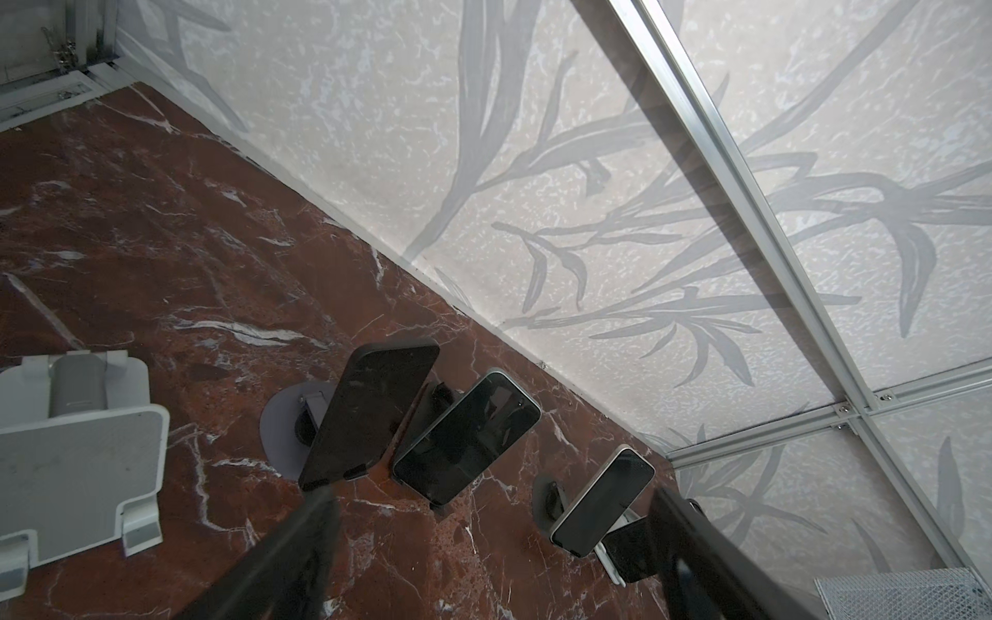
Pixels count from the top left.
(1) With x right, y down, z forward as the camera axes, give the position of the black phone relative to the gripper's fingertips in millimeters.
Solution: -93, 23, 170
